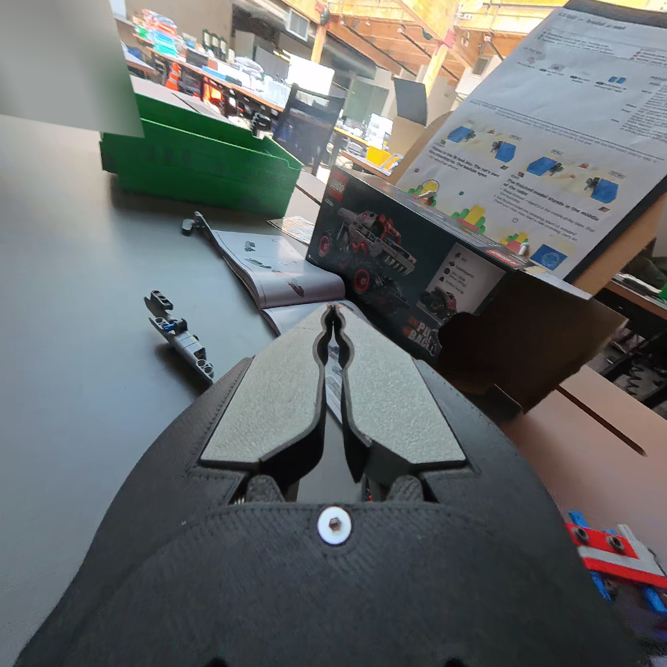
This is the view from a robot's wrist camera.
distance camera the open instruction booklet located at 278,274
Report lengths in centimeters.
Looks like 34.0 centimeters.

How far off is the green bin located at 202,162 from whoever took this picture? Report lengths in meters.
Its depth is about 0.427 meters.

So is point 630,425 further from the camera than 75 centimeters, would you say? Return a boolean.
False

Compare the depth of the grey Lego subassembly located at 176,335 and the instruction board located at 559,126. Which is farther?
The instruction board is farther.

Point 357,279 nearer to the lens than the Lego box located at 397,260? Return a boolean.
False

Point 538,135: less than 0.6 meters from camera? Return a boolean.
True

